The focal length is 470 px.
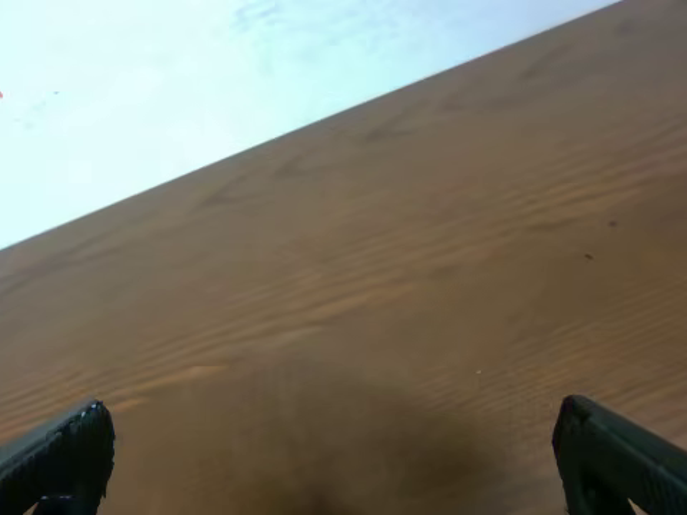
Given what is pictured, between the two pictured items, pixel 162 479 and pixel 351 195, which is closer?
pixel 162 479

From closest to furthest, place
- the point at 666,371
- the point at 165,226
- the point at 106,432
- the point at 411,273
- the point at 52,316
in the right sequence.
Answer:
the point at 106,432, the point at 666,371, the point at 411,273, the point at 52,316, the point at 165,226

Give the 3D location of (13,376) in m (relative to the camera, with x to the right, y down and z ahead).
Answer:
(-0.279, 0.101, 0.376)

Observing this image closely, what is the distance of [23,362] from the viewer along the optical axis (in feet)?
1.274

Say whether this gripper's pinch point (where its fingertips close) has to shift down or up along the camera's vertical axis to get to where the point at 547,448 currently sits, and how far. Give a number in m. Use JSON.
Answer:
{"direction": "down", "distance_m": 0.059}

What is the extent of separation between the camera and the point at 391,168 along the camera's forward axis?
1.554 feet

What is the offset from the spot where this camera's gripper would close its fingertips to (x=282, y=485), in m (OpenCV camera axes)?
(-0.028, 0.089, 0.153)

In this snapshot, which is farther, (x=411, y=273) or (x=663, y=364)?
(x=411, y=273)

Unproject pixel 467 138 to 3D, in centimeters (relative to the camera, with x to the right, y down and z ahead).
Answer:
(12.5, -12.2, 47.8)

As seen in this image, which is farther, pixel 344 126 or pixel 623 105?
pixel 344 126

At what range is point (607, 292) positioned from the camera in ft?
0.953

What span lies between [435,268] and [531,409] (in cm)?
12.7

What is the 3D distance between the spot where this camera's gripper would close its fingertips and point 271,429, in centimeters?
19.8

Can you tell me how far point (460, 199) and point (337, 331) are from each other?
0.540 ft

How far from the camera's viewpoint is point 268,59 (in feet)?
1.860

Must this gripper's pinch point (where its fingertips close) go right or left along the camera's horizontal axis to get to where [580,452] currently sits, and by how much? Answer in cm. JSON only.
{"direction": "right", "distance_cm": 4.9}

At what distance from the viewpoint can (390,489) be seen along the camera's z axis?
23.3 centimetres

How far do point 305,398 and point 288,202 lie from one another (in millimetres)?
239

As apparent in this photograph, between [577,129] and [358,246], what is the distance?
0.236 meters

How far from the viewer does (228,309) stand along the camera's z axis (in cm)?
37.2

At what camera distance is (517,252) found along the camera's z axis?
0.337 metres

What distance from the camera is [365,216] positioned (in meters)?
0.421

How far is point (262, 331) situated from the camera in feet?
1.124

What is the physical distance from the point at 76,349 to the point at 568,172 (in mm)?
440

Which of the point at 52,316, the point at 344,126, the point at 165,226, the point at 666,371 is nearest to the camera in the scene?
the point at 666,371

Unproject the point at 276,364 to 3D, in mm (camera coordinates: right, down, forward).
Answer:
(-46, 73, 315)

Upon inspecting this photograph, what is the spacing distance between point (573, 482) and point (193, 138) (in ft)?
1.922
